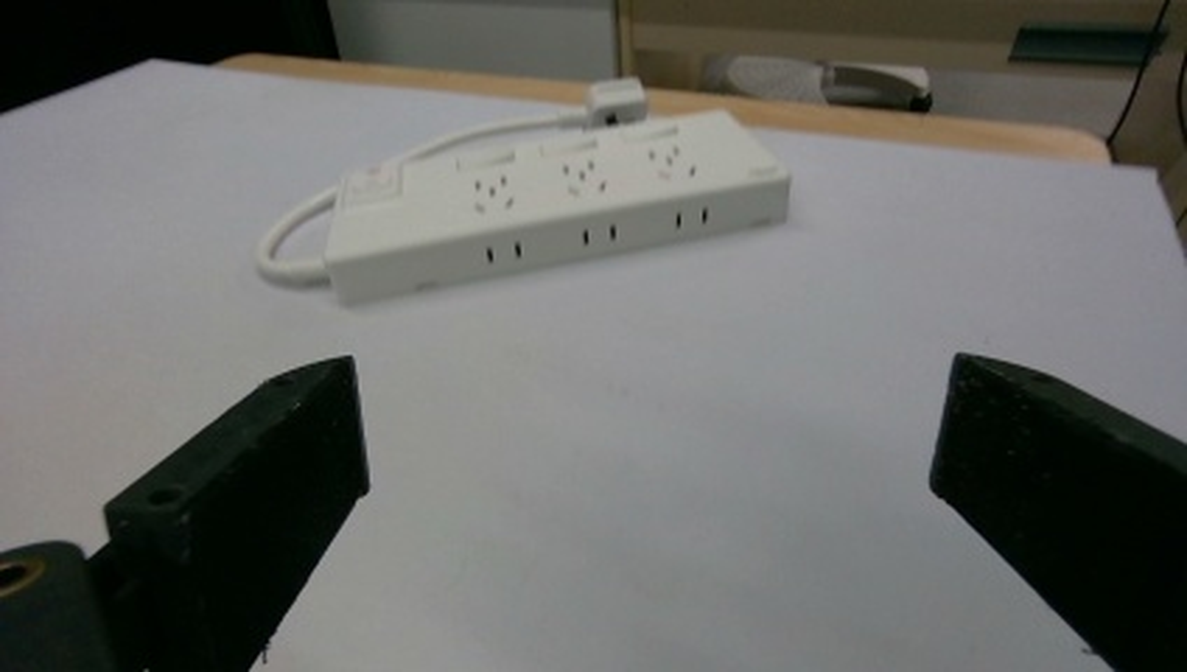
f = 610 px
Q: Estimate how far from the lens the plug at pixel (617, 99) is. Report lengths in centimetres. Just the number.
A: 34.7
Q: Need the power strip's length. Report lengths in centimetres. Just the number.
A: 20.9
Q: Could you estimate how far the power strip is from the camera? Report lengths in centimetres. Just the number.
A: 27.4
